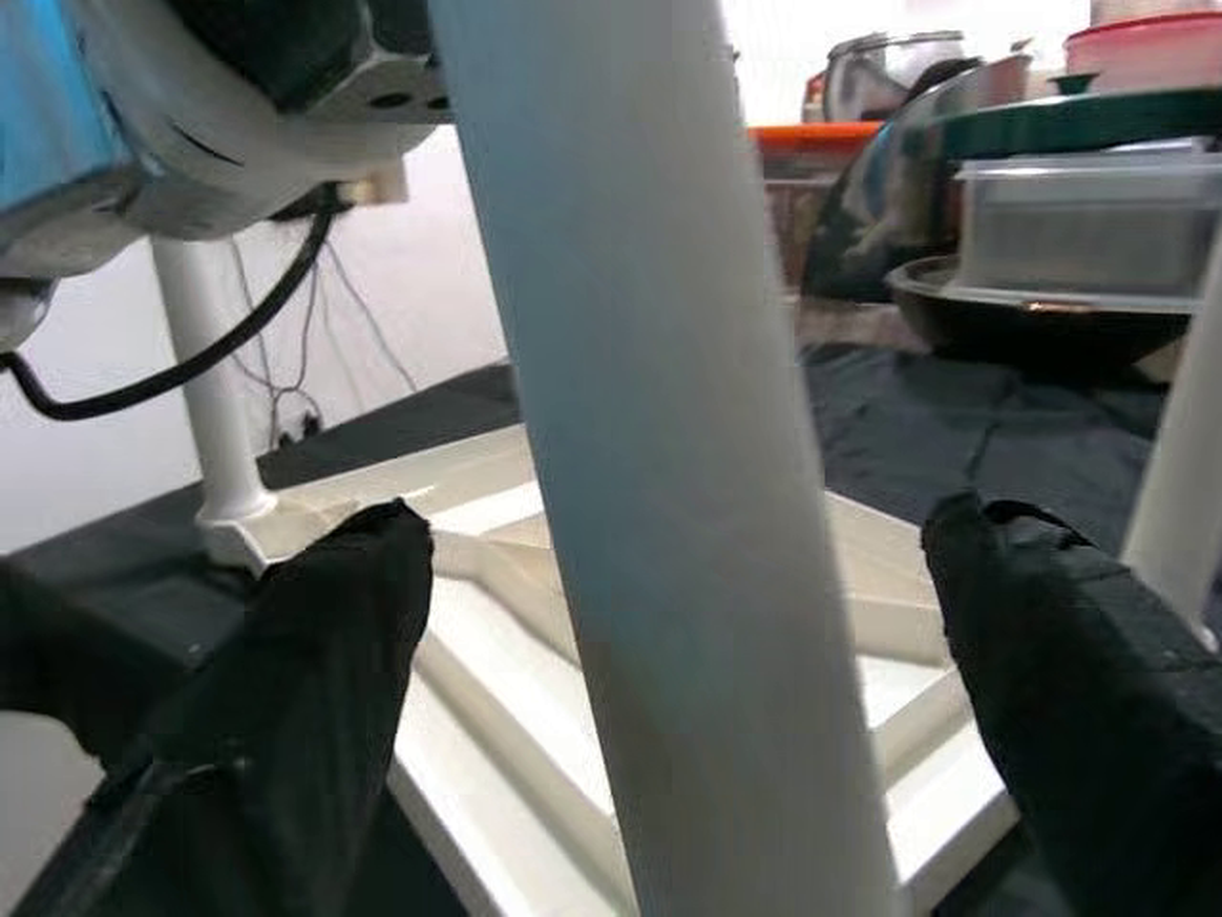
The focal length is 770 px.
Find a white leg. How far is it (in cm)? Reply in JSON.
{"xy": [621, 205], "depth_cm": 8.2}
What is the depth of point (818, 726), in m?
0.09
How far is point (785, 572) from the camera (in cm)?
8.4
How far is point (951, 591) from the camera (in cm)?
9.2
